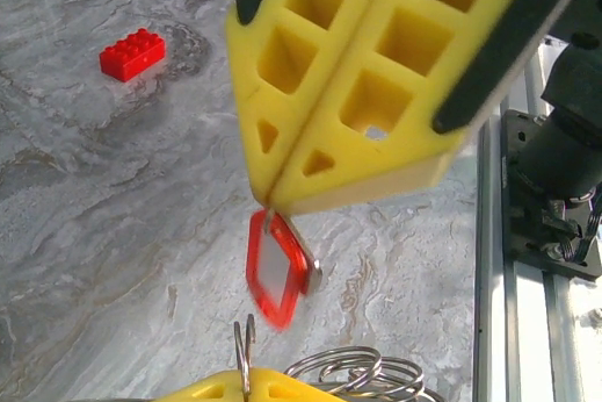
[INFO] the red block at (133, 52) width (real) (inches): 1.5
